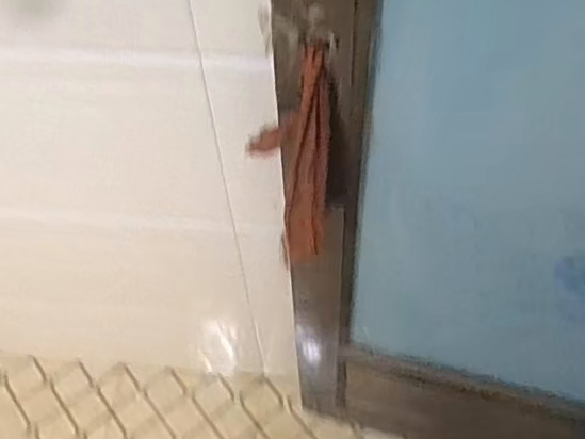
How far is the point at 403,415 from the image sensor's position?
1229 millimetres

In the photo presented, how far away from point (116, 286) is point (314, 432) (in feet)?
1.635

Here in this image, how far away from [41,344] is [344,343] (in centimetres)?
72.3

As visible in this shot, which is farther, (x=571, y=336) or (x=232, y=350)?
(x=232, y=350)

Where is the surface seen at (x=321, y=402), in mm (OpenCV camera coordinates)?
(55, 348, 1254)

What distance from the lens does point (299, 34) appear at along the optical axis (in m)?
0.510

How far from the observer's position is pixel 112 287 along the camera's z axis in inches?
53.35

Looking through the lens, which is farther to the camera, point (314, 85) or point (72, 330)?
point (72, 330)

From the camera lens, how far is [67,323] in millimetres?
1348

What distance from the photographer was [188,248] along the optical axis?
4.457 feet

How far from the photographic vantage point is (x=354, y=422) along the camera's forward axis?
1.243m

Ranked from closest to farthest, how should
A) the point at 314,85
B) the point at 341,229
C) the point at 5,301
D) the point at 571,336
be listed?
the point at 314,85
the point at 341,229
the point at 571,336
the point at 5,301

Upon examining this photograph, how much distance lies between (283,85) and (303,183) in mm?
98

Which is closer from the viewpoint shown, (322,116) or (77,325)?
(322,116)

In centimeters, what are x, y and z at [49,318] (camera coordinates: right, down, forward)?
(-49.4, 20.0, 133.4)

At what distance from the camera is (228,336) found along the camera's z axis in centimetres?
133.3

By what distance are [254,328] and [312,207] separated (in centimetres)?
70.9

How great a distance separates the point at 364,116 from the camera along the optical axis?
0.578 metres

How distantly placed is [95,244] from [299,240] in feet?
2.536

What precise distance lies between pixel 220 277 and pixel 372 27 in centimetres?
93.6

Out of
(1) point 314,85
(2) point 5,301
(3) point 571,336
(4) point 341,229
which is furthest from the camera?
(2) point 5,301

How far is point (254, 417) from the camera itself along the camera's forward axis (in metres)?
1.255

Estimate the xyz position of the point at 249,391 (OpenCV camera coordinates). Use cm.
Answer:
(-8.3, 33.3, 127.2)
